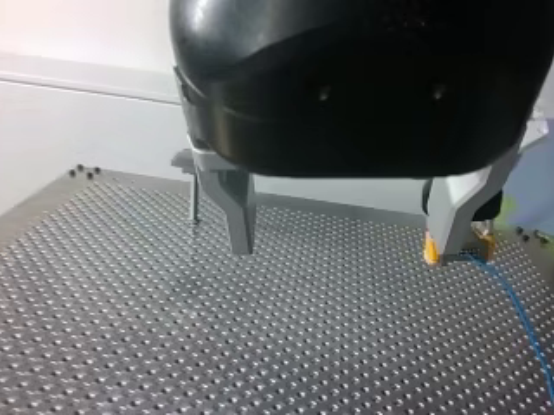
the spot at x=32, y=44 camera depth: 153.3 centimeters
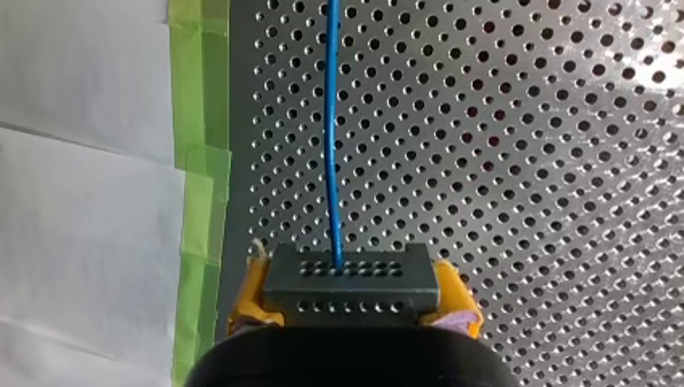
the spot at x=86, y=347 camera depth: 53.9 centimeters
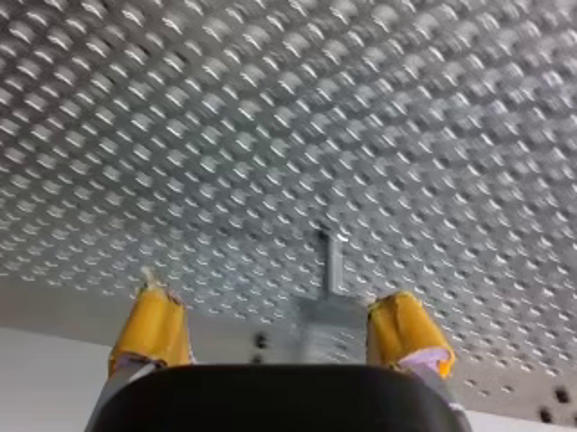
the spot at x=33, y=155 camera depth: 33.2 centimeters
